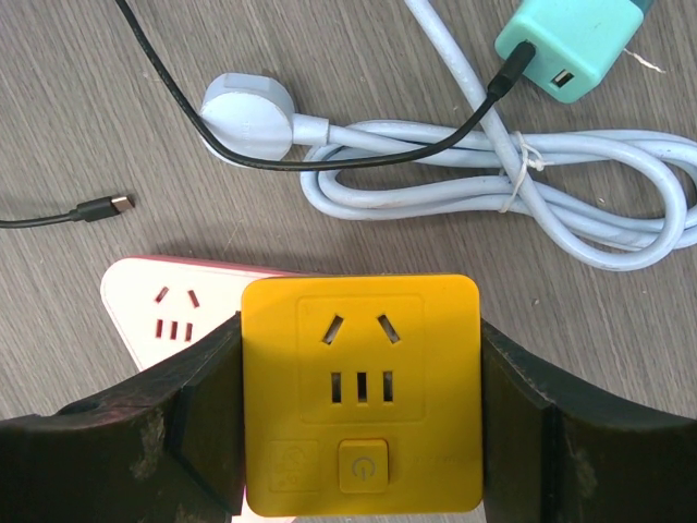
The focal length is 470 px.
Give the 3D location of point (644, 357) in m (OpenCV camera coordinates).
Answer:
(0.142, 0.046, 0.216)

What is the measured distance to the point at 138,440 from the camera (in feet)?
0.228

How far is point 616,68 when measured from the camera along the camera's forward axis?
19.5 centimetres

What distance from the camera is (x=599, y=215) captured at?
19.8cm

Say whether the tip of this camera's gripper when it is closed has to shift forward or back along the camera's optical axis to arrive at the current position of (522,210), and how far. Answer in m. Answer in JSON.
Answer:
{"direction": "forward", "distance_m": 0.040}

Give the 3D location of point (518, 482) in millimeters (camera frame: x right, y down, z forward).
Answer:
(34, 44, 91)

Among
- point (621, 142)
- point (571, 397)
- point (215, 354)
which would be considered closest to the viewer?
point (571, 397)

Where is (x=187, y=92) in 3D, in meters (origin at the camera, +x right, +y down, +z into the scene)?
(-0.071, -0.076, 0.215)

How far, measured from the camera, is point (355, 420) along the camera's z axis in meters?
0.114

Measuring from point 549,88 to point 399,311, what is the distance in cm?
12.6

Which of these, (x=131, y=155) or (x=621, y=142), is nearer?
(x=621, y=142)

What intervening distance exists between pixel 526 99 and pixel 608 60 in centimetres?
4.0

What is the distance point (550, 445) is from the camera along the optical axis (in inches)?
2.97

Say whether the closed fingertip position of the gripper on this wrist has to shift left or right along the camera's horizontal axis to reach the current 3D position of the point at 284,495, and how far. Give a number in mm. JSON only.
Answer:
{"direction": "left", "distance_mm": 20}

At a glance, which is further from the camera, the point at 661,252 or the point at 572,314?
the point at 572,314

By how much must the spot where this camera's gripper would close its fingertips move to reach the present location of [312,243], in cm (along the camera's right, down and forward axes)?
(-2.2, -2.8, 7.2)

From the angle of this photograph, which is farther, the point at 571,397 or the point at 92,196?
the point at 92,196

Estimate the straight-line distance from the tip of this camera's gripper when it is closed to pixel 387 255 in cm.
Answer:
7.5

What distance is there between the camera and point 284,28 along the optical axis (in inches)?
8.09

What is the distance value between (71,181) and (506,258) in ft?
0.678

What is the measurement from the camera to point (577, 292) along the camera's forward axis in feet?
0.700

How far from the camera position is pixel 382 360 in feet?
0.374

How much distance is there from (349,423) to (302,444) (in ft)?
0.040

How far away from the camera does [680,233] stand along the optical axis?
169mm

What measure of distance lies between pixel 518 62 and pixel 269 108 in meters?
0.092

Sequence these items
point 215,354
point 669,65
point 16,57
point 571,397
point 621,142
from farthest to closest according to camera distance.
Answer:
point 16,57, point 669,65, point 621,142, point 215,354, point 571,397

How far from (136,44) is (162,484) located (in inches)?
7.86
